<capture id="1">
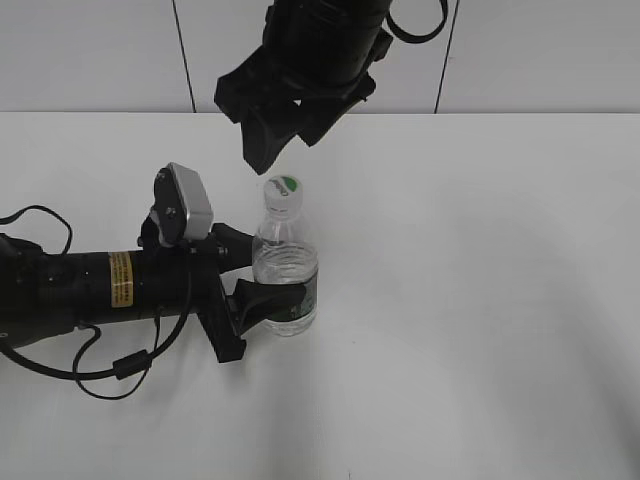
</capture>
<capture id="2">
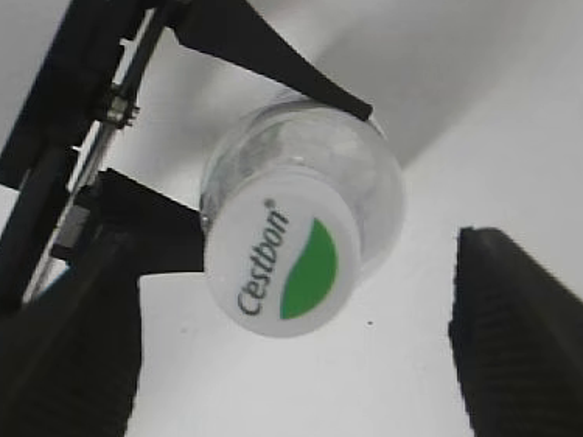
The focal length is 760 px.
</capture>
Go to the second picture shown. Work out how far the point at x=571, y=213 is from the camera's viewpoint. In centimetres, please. ~31.6 cm
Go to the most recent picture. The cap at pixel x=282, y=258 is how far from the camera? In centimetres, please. ~15.2 cm
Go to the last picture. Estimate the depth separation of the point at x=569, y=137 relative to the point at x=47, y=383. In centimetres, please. ~22.6 cm
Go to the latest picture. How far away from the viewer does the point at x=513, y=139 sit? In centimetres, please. ~31.4 cm
